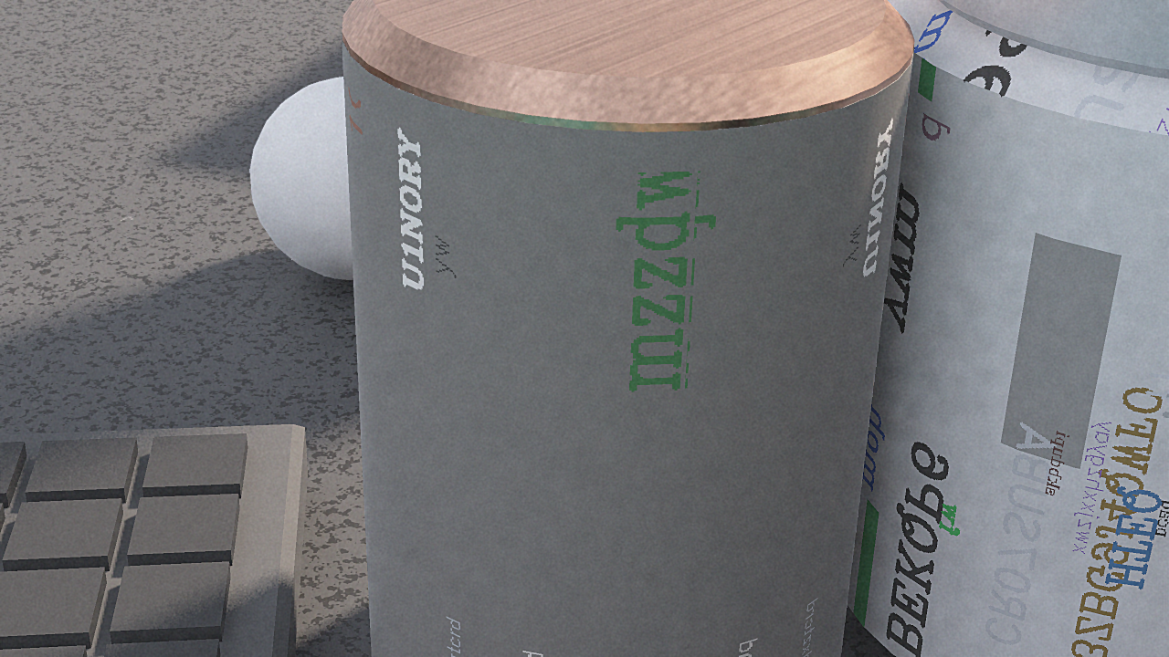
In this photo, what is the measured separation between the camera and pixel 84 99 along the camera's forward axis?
1.585ft

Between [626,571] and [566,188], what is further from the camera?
[626,571]

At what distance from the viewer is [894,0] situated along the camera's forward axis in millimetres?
243

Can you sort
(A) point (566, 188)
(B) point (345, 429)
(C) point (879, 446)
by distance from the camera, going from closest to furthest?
(A) point (566, 188) → (C) point (879, 446) → (B) point (345, 429)

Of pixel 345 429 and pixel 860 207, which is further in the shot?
pixel 345 429

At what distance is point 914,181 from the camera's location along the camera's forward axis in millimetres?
231

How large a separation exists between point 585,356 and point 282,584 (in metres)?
0.086

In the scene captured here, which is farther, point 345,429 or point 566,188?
point 345,429

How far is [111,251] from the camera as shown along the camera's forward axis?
395 mm

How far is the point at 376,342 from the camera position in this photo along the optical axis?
21.8 centimetres

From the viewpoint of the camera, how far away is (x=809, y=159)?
0.193 meters

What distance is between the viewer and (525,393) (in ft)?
0.665

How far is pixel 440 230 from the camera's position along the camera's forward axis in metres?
0.199

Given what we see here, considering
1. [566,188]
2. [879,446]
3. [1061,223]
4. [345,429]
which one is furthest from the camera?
[345,429]

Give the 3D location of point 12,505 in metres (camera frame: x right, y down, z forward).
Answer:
(-0.095, 0.030, 0.277)

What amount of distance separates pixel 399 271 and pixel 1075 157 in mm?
86

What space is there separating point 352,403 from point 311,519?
4.1 centimetres

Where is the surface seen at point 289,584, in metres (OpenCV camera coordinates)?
(-0.046, 0.040, 0.262)

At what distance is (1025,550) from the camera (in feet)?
0.771

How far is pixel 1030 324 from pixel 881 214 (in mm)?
28

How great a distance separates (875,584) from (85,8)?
0.396 m

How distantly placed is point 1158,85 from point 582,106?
2.88 inches

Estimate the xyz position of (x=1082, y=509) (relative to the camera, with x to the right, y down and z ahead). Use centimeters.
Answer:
(6.8, 2.5, 22.8)
